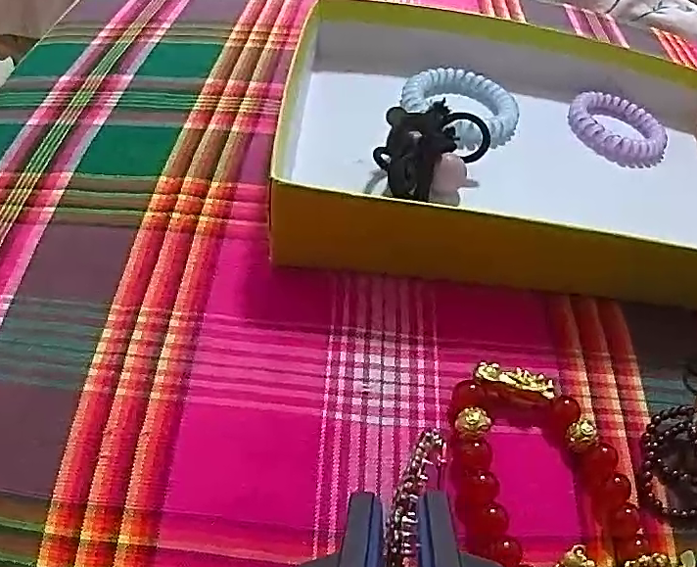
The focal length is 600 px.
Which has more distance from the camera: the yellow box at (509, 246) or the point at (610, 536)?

The yellow box at (509, 246)

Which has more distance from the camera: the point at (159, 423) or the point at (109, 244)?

The point at (109, 244)

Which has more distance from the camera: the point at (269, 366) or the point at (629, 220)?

The point at (629, 220)

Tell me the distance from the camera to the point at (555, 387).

About 17.4 cm

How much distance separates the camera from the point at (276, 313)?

About 18.2 cm

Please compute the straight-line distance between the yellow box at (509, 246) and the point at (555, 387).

About 4.6 cm

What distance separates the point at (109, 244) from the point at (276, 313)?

About 6.6 cm

